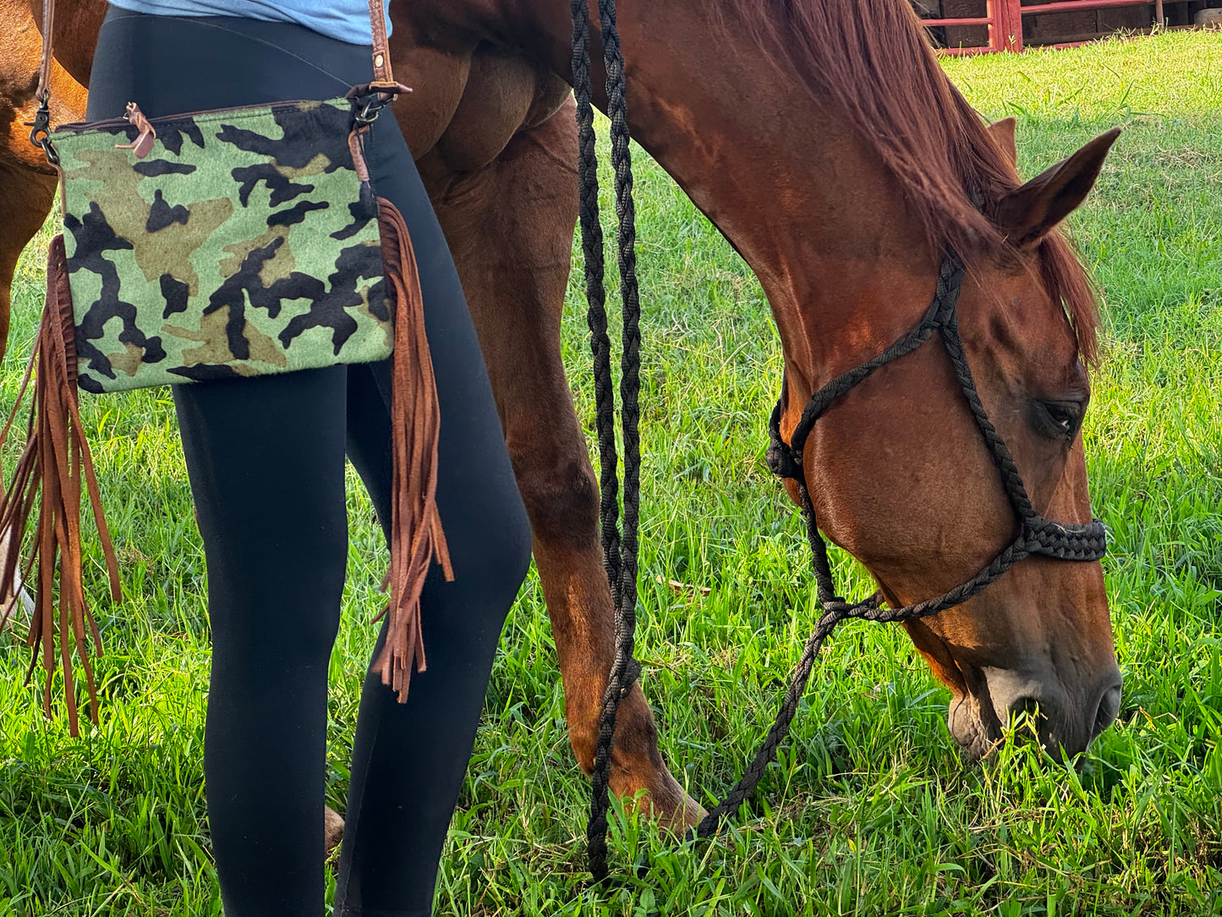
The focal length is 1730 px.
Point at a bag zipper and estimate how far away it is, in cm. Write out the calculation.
Pixel: (183, 117)
Opposite edges: (55, 129), (341, 96)
Apparent span = √((341 - 55)² + (129 - 96)²) = 288 px
Actual span ≈ 22.9 cm
Distance = focal length · actual span / apparent span = 1730 · 22.9 / 288 = 137.6 cm
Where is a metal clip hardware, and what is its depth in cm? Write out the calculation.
Pixel: (43, 129)
Opposite edges: (41, 95), (48, 161)
Apparent span = √((48 - 41)² + (161 - 95)²) = 66 px
Actual span ≈ 5.5 cm
Distance = focal length · actual span / apparent span = 1730 · 5.5 / 66 = 144.2 cm
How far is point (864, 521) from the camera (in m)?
1.787
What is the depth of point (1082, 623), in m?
1.877
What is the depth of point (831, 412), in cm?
175.0
